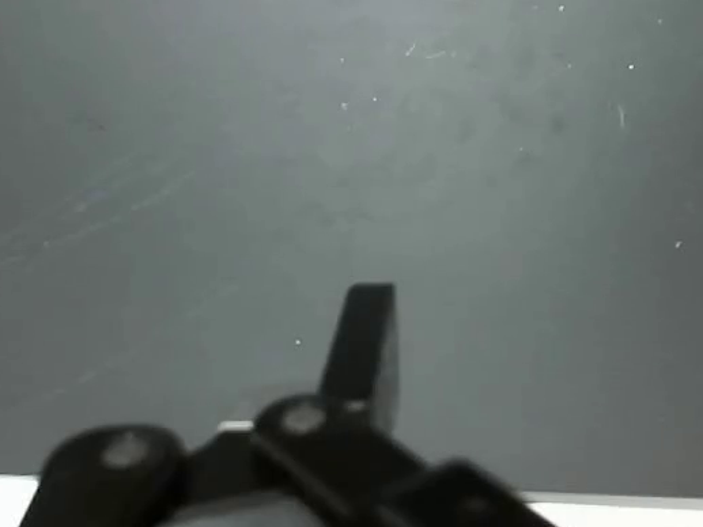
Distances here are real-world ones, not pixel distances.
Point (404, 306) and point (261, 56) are 19 centimetres apart.
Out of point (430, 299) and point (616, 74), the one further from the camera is point (430, 299).
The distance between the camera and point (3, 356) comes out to 70 centimetres.
